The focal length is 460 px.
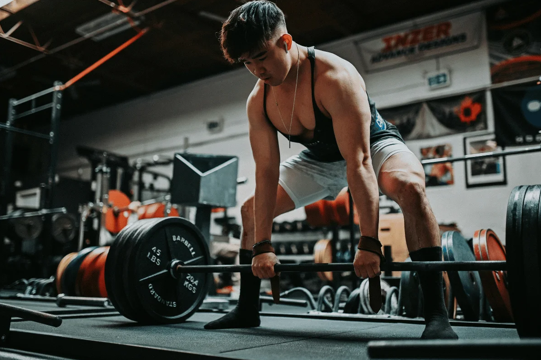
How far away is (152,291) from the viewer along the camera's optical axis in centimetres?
216

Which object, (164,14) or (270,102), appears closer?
(270,102)

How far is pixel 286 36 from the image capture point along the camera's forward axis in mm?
1712

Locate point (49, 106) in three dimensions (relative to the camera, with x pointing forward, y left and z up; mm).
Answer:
(5002, 2398, 797)

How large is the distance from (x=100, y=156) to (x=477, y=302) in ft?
21.1

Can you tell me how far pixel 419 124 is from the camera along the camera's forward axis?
653cm

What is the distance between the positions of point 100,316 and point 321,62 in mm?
1843

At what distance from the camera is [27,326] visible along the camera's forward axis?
6.64 feet

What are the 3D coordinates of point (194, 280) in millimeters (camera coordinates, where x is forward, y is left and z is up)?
(2368, 393, -518)

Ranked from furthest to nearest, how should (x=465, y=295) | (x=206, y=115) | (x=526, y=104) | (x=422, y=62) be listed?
(x=206, y=115) > (x=422, y=62) > (x=526, y=104) > (x=465, y=295)

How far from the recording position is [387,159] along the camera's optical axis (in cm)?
177

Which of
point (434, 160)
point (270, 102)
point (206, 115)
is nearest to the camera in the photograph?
point (270, 102)

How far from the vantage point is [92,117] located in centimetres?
1100

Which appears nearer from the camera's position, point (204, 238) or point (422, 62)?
point (204, 238)

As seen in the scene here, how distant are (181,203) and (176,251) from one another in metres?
1.13

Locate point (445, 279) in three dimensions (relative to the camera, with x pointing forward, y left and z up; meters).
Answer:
(2.76, -1.05, -0.60)

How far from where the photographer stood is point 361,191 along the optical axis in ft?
5.09

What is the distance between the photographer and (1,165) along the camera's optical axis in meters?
11.3

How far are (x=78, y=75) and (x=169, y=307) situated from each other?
688cm

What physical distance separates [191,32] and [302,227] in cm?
357

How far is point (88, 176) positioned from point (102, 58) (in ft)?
12.1

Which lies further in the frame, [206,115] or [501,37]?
[206,115]

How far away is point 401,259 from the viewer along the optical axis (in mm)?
5164
